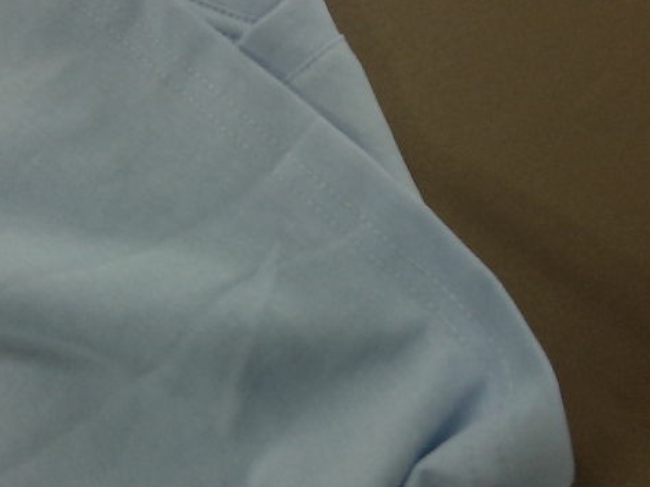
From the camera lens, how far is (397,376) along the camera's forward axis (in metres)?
0.161

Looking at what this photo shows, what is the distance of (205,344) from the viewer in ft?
0.539

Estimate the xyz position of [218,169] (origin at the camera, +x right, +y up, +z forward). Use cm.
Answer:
(-3.0, 2.0, 17.4)

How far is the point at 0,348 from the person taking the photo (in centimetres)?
17.1

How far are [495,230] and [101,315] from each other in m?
0.105

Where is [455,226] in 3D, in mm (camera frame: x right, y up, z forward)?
(34, 5, 170)

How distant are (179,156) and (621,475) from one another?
13.9cm

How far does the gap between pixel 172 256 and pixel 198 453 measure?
51 mm

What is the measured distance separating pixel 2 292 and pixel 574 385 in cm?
15.0

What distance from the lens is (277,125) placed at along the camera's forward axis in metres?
0.175

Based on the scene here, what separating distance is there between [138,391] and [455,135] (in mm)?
108

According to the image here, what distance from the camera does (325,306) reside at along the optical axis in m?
0.165

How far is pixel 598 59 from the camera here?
0.174 m

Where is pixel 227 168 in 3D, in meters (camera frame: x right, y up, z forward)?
(-0.027, 0.021, 0.174)

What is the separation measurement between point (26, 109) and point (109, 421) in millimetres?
93

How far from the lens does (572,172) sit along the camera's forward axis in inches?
6.70

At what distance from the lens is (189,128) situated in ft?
0.579

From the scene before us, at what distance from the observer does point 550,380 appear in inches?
6.03
